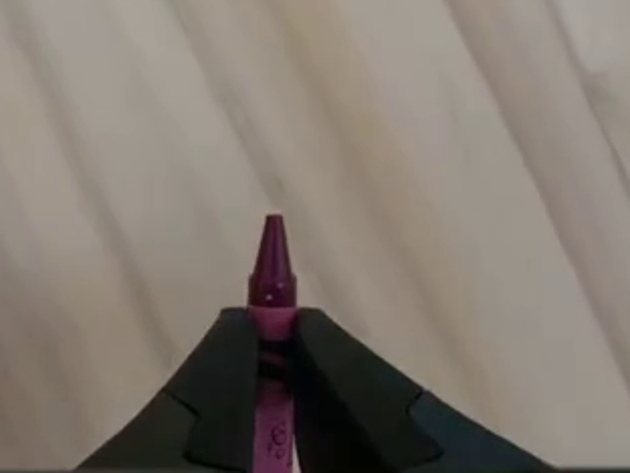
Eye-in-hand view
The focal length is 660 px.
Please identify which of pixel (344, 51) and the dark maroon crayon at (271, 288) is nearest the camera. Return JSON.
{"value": "dark maroon crayon at (271, 288)"}

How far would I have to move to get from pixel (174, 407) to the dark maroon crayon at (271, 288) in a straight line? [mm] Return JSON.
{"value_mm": 37}

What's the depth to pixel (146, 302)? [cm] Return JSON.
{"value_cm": 15.0}

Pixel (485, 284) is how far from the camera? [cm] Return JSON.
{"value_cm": 16.1}

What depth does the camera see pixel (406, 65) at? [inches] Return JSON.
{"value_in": 6.2}

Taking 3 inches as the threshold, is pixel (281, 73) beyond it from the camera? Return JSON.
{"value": true}

